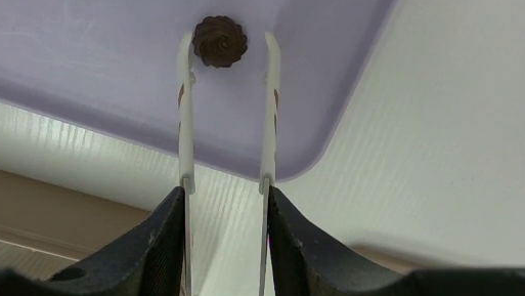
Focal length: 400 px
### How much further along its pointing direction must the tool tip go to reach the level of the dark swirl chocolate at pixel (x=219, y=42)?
Still 9.7 cm.

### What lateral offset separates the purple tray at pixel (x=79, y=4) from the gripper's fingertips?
My estimate is 8.0 cm left.

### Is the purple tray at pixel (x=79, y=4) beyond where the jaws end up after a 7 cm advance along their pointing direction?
yep

